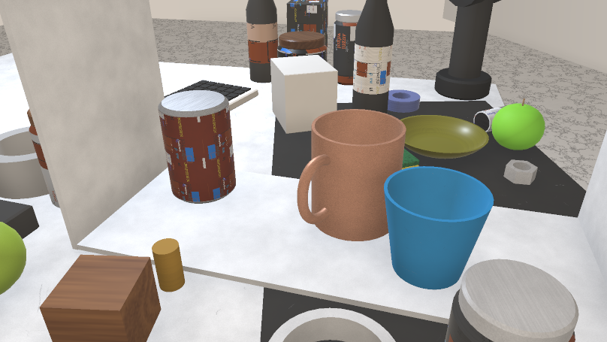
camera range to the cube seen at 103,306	12.2 inches
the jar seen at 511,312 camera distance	9.6 inches
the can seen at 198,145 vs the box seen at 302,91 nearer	the can
